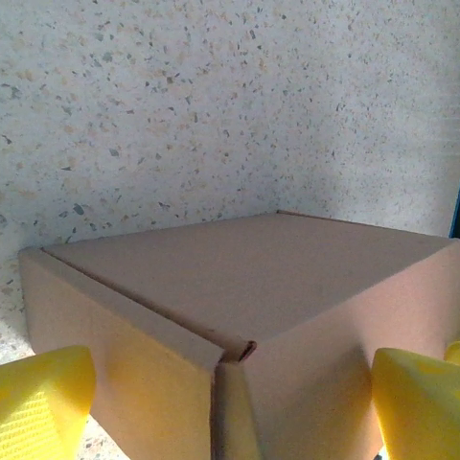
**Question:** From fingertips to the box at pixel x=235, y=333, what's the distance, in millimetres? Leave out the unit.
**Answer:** 25

